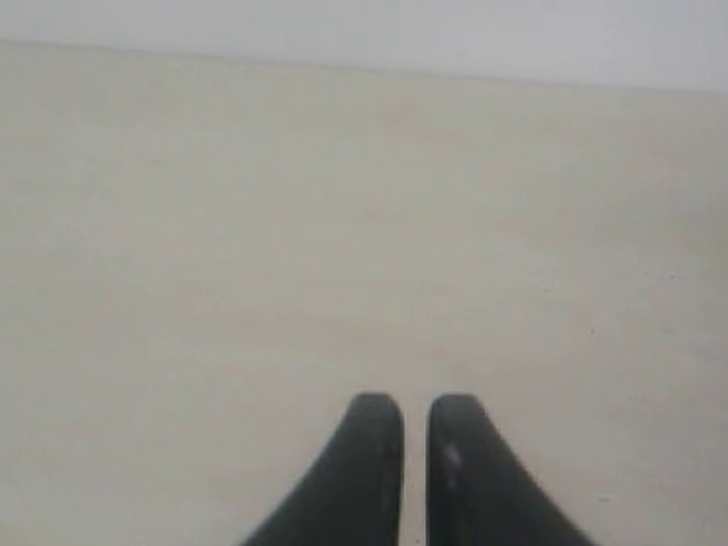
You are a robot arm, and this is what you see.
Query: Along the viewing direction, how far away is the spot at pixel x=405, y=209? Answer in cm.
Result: Around 50.8cm
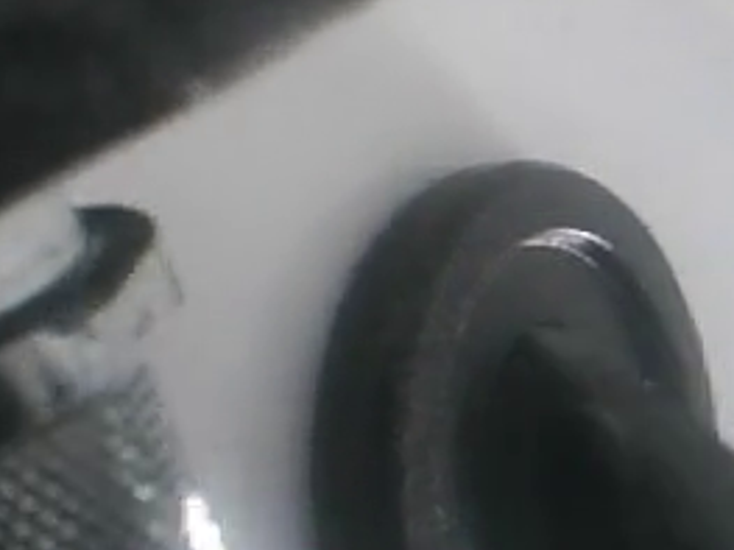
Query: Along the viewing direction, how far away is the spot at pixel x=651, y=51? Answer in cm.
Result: Around 27.0cm
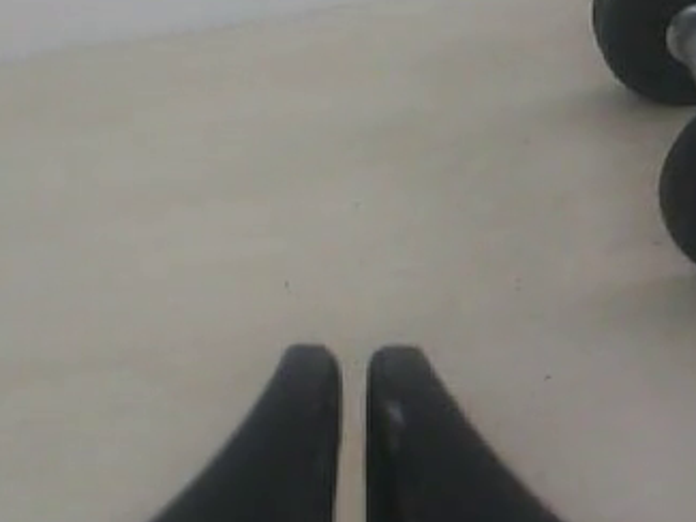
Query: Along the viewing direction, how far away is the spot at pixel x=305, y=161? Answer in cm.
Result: Around 51.1cm
